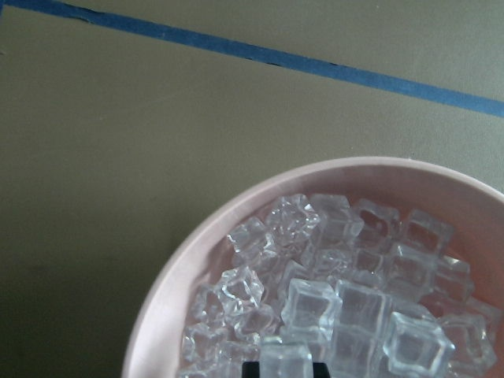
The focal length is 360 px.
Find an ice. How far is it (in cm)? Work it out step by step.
Position in the image: (284, 358)
Endpoints: (260, 357), (311, 357)
Size in the image = 311 - 260 = 51 px
True size ~ 2.1 cm
Depth = focal length * true size / size in the image = 360 * 2.1 / 51 = 14.8 cm
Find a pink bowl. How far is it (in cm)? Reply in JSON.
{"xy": [406, 184], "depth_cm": 16.7}
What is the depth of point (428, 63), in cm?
24.6
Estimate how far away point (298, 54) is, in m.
0.245
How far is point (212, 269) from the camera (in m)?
0.203
